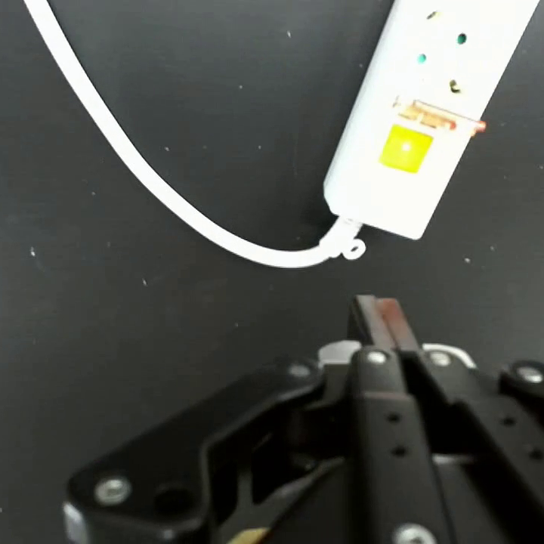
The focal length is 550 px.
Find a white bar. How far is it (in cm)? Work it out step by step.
Pixel: (384, 193)
Edges: (362, 80), (482, 131)
Apparent size = √((482 − 362)² + (131 − 80)²) = 130 px
Real size ≈ 6.2 cm
Depth = focal length × real size / apparent size = 550 × 6.2 / 130 = 26.2 cm
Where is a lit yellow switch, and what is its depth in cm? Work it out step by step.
Pixel: (406, 149)
Edges: (398, 169), (414, 130)
Apparent size = √((414 − 398)² + (169 − 130)²) = 42 px
Real size ≈ 1.9 cm
Depth = focal length × real size / apparent size = 550 × 1.9 / 42 = 24.9 cm
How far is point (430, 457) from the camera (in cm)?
8.8
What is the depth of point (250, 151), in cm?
29.6
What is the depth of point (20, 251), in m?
0.322
